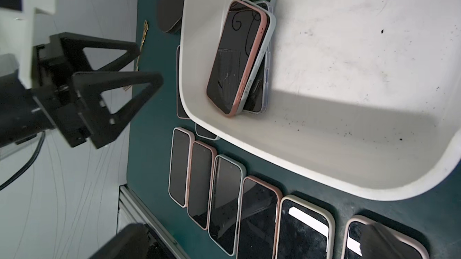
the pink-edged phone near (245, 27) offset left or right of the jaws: left by 0.007 m
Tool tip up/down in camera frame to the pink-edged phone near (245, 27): up
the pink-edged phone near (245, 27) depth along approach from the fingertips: 0.278 m
